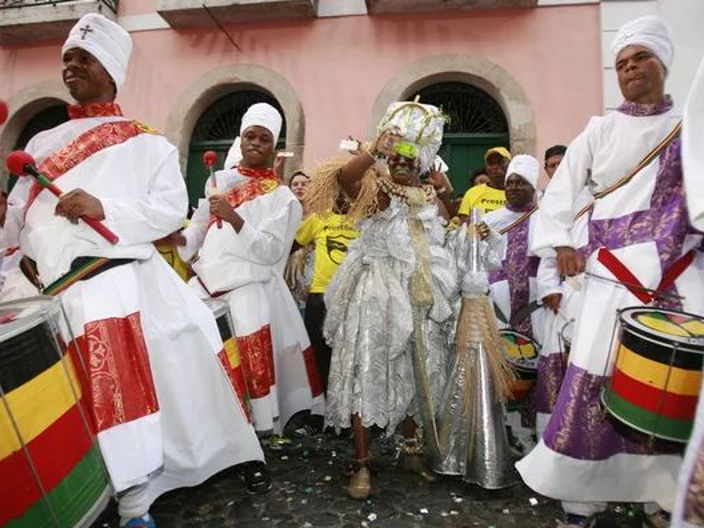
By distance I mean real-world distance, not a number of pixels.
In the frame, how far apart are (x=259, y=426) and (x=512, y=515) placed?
5.75ft

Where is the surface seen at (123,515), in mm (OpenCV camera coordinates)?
(-1051, 1157, 2358)

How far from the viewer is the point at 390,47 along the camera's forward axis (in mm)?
7984

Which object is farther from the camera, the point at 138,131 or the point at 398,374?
the point at 398,374

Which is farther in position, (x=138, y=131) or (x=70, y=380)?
(x=138, y=131)

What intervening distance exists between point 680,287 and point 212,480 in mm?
2861

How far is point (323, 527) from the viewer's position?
2635 mm

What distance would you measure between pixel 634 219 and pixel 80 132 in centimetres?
276

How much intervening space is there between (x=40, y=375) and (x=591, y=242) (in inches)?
98.0

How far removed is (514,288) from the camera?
439cm

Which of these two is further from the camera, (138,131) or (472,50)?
(472,50)

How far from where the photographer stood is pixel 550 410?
3.55 meters

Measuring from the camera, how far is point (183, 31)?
28.7ft

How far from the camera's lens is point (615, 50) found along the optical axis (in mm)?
2664

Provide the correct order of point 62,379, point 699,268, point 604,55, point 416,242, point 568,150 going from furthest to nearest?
point 604,55
point 416,242
point 568,150
point 699,268
point 62,379

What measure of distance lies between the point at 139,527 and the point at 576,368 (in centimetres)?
216

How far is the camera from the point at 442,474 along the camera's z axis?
316 cm

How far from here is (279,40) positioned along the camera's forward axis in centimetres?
839

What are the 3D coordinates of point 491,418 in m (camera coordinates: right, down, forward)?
(0.84, 0.93, 3.04)

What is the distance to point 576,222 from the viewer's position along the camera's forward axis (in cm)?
370

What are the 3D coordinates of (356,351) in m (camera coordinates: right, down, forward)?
(0.03, 0.55, 3.21)

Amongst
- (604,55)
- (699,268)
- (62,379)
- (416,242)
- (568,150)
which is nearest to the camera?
(62,379)

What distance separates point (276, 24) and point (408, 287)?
267 inches
